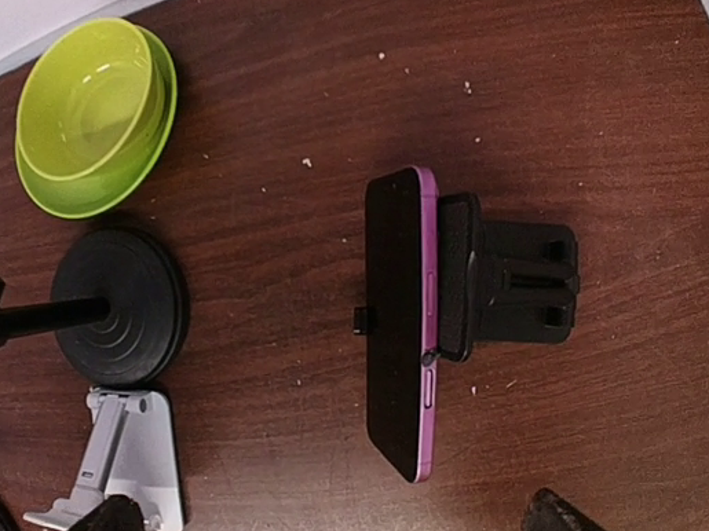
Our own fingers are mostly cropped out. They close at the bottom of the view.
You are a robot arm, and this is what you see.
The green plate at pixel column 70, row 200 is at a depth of 30.0 cm.
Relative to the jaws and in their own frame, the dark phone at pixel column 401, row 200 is 3.3 cm right, 3.6 cm up and 14.0 cm forward.
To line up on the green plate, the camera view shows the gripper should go up.
